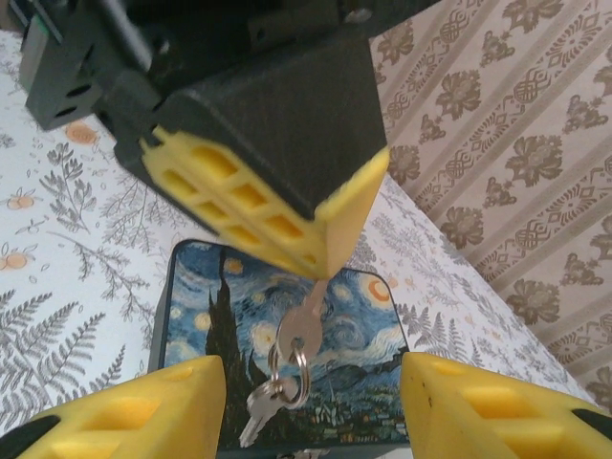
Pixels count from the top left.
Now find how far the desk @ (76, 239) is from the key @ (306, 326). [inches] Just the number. 10.3
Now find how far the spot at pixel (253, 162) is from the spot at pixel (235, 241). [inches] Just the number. 1.8
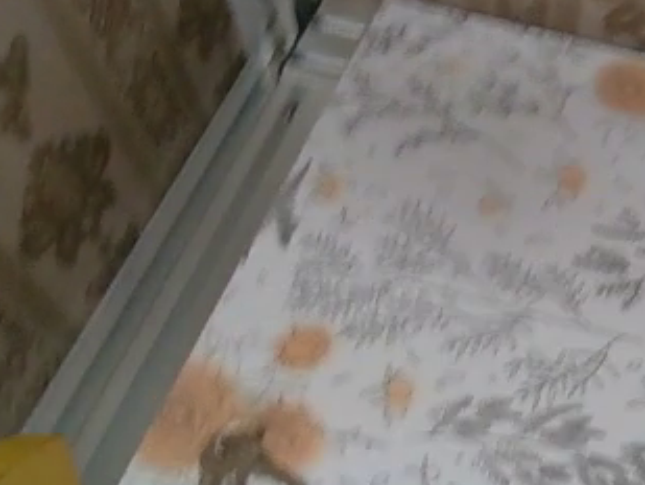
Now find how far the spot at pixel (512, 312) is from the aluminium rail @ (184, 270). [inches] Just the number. 6.0
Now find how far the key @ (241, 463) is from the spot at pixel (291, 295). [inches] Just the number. 2.9
